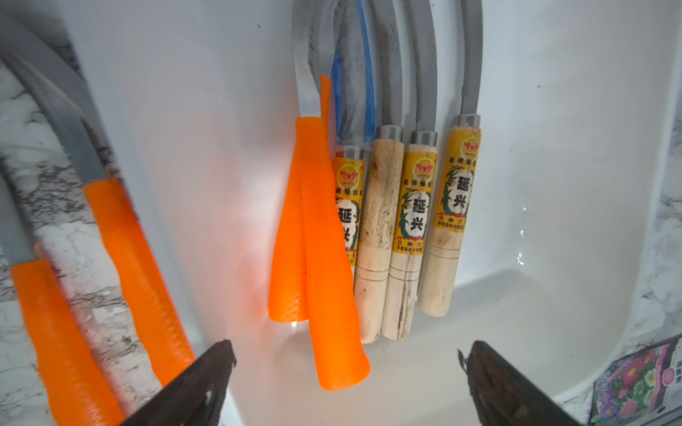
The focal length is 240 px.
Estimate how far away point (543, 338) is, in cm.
17.1
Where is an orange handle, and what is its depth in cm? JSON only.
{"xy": [81, 398], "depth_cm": 14.4}
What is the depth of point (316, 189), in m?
0.127
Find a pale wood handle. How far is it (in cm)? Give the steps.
Position in the image: (377, 224)
Edge pixels: (358, 239), (391, 243)
Span in pixels = sqrt((391 - 358)**2 + (243 - 239)**2) = 33 px
True span ~ 2.1 cm
Distance = focal length * true span / span in pixels = 240 * 2.1 / 33 = 15.3 cm
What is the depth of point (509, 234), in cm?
19.8
